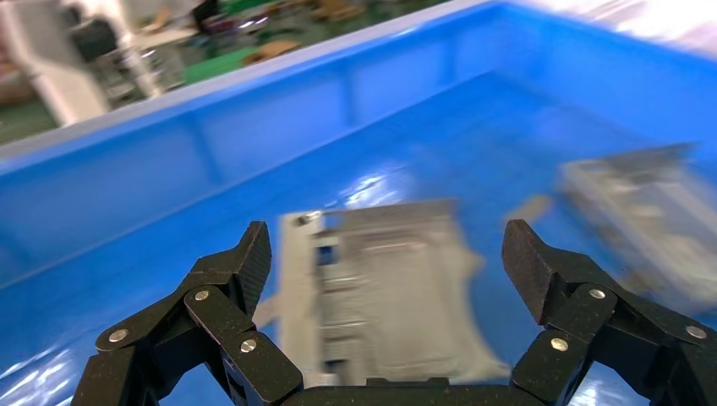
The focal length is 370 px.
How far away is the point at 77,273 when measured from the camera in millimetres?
257

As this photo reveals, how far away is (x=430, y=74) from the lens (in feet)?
1.23

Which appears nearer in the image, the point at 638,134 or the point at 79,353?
the point at 79,353

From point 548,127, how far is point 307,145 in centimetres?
22.8

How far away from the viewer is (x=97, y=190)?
25.3 cm

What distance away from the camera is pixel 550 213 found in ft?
0.90

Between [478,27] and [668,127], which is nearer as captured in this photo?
[668,127]

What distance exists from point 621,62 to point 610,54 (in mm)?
12

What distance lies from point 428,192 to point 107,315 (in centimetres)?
24.1

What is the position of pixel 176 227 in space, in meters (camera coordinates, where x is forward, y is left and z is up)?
(0.283, 0.141, -0.015)

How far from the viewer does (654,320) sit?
0.09 m

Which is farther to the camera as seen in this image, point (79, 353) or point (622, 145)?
point (622, 145)

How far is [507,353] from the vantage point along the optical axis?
20.3 cm

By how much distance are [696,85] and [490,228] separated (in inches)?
7.95

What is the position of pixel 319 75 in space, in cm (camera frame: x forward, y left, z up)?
(30.4, 3.3, 10.9)

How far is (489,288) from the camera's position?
0.761 feet

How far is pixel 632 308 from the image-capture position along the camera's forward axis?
0.327 ft
